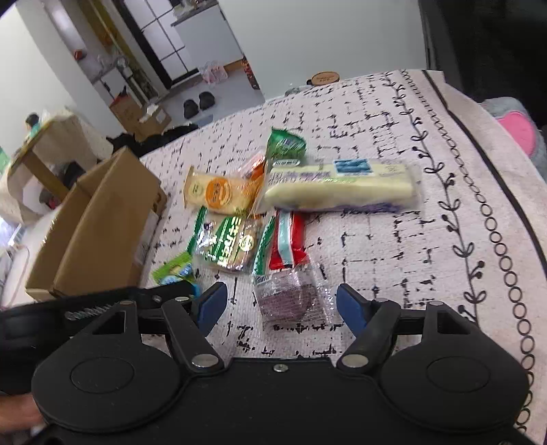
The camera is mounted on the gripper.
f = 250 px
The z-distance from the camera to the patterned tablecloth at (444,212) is 16.1 cm.
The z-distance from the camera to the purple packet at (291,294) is 17.0 cm.
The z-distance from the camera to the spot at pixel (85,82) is 117.9 cm.
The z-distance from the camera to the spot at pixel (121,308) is 7.5 cm.
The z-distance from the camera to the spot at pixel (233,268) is 20.6 cm.
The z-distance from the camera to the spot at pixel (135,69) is 225.8 cm.
